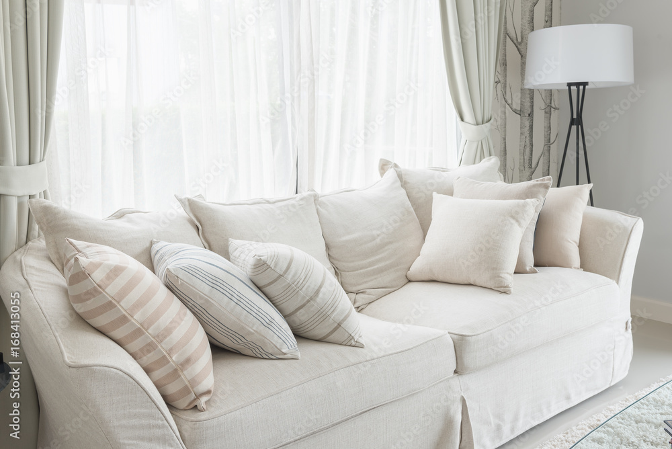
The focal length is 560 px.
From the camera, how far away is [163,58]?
7.34 feet

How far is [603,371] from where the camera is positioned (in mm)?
2410

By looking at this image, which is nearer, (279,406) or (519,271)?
(279,406)

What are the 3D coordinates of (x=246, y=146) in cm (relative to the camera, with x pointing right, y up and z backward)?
(-40, 35, -251)

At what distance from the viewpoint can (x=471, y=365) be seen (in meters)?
1.89

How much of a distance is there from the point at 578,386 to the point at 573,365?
12 centimetres

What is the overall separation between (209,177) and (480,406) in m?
1.43

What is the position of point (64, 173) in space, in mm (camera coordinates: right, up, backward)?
(-1008, 191, -2074)

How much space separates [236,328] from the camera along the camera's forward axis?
1.57 metres

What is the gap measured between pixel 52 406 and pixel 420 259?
148 centimetres

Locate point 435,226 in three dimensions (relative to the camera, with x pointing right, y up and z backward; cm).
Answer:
(43, -1, -240)

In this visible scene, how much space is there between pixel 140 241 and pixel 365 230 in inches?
37.2

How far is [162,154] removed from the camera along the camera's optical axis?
90.4 inches

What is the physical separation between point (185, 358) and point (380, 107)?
194 centimetres

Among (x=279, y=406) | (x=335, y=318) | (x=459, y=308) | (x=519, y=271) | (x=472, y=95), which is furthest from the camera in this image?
(x=472, y=95)

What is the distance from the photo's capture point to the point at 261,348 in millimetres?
1614

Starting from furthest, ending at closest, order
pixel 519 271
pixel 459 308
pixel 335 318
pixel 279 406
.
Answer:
pixel 519 271, pixel 459 308, pixel 335 318, pixel 279 406

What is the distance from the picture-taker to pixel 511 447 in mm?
2078

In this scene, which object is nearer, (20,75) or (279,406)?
(279,406)

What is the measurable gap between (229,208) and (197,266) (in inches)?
21.9

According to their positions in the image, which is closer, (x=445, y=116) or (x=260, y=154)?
(x=260, y=154)

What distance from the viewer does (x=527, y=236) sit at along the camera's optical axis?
7.98 feet

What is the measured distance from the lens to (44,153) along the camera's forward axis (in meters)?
1.91
